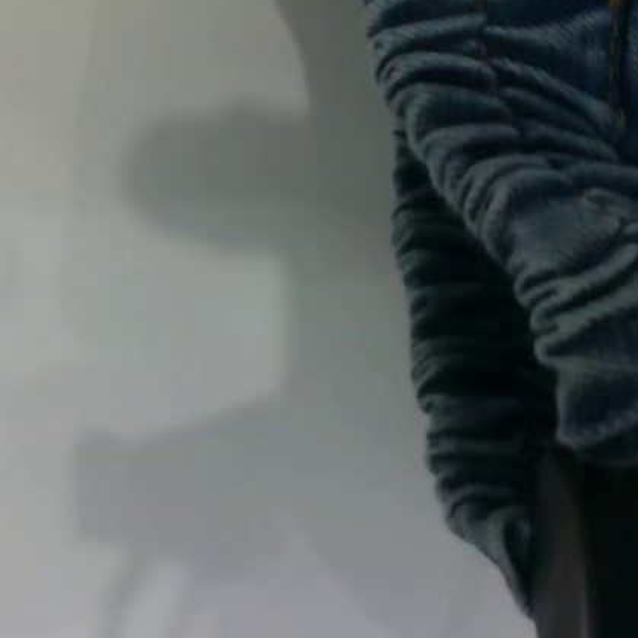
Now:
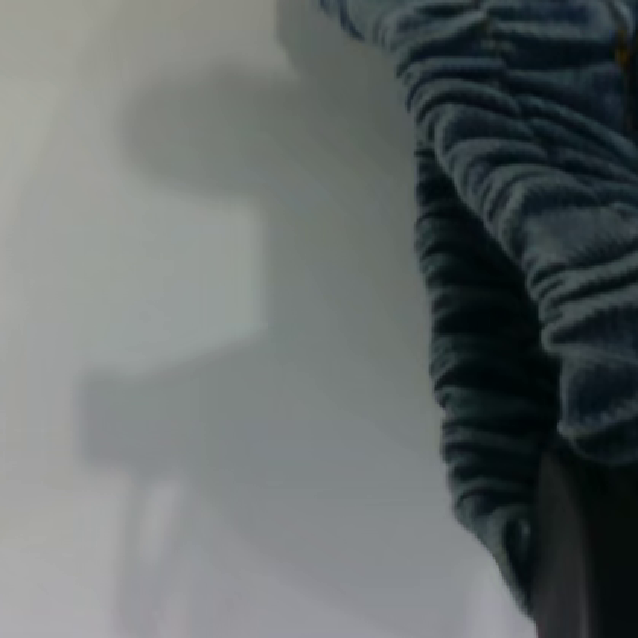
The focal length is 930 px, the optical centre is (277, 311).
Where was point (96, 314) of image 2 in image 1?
[42, 228]
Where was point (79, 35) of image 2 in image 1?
out of view
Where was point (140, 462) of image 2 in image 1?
[100, 401]
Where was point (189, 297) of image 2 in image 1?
[150, 205]
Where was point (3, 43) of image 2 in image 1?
out of view
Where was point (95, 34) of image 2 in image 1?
out of view
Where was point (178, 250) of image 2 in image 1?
[135, 149]
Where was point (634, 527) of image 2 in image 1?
on the gripper
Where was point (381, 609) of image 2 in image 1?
[389, 563]
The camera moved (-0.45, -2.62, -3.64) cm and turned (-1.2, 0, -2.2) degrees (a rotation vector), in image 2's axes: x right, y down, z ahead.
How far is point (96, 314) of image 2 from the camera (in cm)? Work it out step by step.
In image 1: (42, 228)
Lens distortion: small
With the camera's turn undone = (42, 228) rotated by (1.2, 0, 2.2) degrees = (45, 199)
Disparity in y = 199 - 314 = -115 px
Pixels from centre = 199 - 311 = -112 px
Depth = (focal length * move down - pixels from centre * move ahead) / disparity = (930 * (-2.62) - (-112) * (-3.64)) / (-115) = (-2436.6 - 407.68) / (-115) = -2844.28 / (-115) = 24.7 cm
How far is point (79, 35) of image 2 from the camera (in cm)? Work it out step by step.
In image 1: out of view, so can't triangulate
Estimated depth ≈ 24.2 cm
